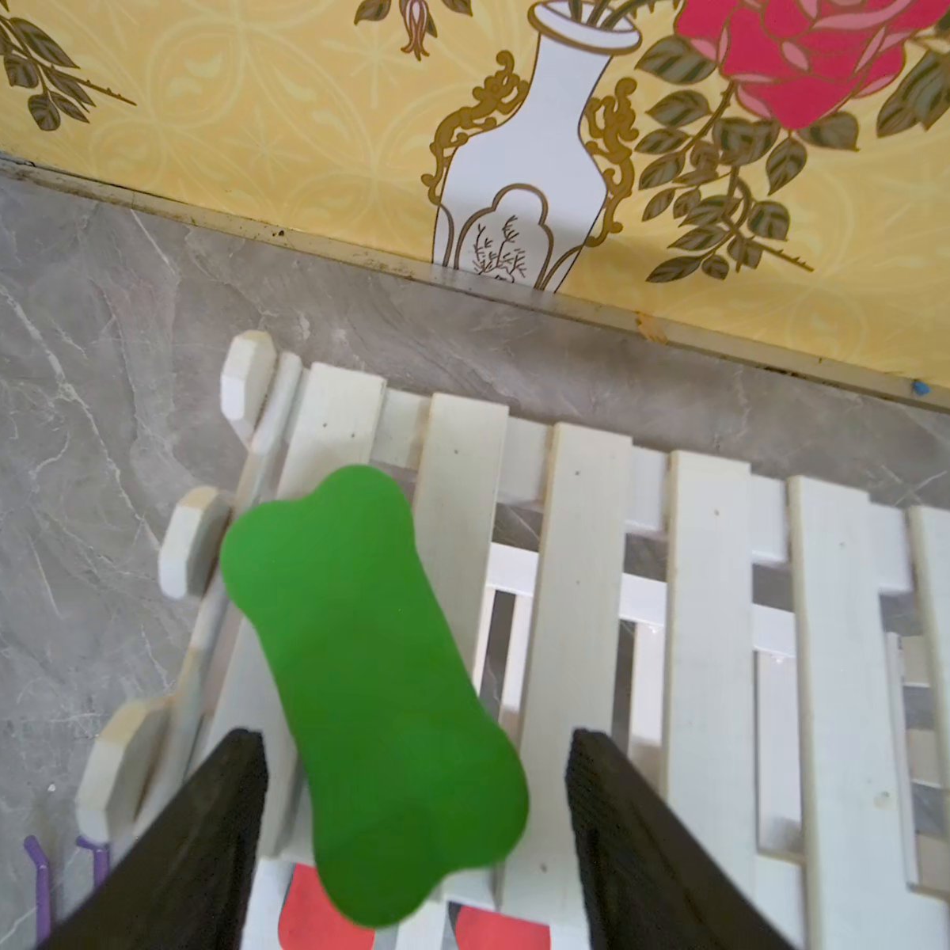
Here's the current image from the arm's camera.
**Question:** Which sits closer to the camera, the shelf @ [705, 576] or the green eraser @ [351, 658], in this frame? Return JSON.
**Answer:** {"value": "green eraser"}

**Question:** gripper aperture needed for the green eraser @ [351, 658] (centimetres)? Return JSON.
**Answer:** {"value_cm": 3}

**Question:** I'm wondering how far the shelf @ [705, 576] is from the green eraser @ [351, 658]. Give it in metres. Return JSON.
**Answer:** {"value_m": 0.09}

